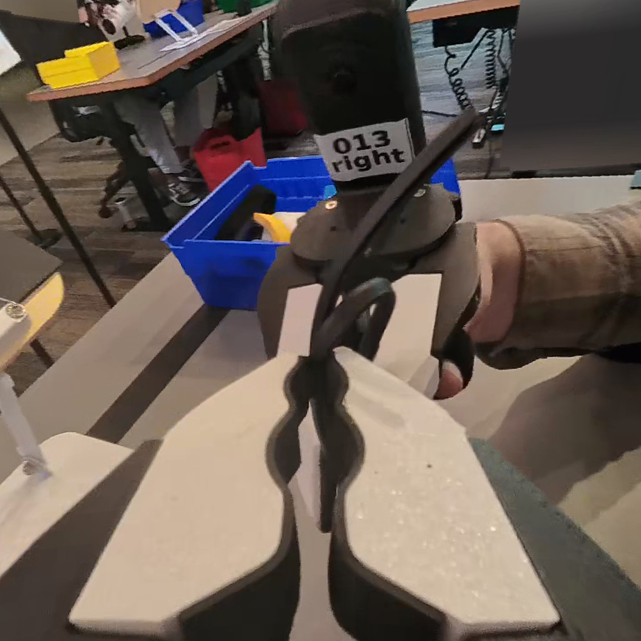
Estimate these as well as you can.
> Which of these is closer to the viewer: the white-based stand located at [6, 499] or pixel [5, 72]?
white-based stand located at [6, 499]
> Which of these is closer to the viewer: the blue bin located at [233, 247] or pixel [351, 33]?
pixel [351, 33]
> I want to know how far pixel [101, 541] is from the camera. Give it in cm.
6.9
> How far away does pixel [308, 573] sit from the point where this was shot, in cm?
32.9
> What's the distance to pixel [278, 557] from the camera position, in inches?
2.6
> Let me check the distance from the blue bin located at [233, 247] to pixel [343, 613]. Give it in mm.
499
